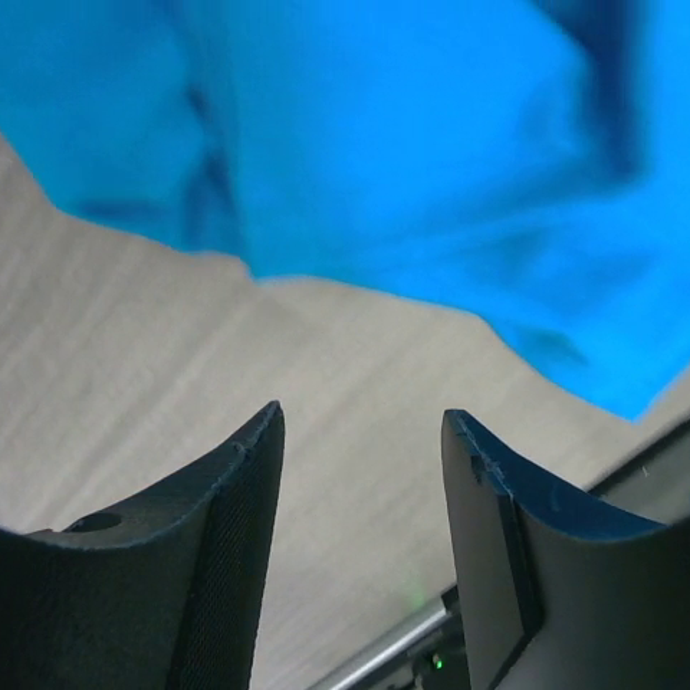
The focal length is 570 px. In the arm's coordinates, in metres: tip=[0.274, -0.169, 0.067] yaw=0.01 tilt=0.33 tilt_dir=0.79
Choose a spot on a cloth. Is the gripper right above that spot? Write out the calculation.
Cloth: at (590, 176)
Going straight down, the gripper lands at: (330, 309)
Gap right in the image ≈ 0.071 m
Gap up in the image ≈ 0.048 m
Image right, in the arm's axes = (cos(yaw), sin(yaw)) = (cos(0.01), sin(0.01)) = (1.000, 0.010)
Image up, in the arm's axes = (-sin(yaw), cos(yaw)) = (-0.010, 1.000)
Move = gap right · image right + gap up · image up = 0.071 · (1.000, 0.010) + 0.048 · (-0.010, 1.000) = (0.071, 0.049) m
Goal = tip + move = (0.274, -0.169) + (0.071, 0.049) = (0.345, -0.120) m
Length of the move = √(0.071² + 0.049²) = 0.086 m
Lined up (within 0.02 m)? 0.086 ≥ 0.02, so no
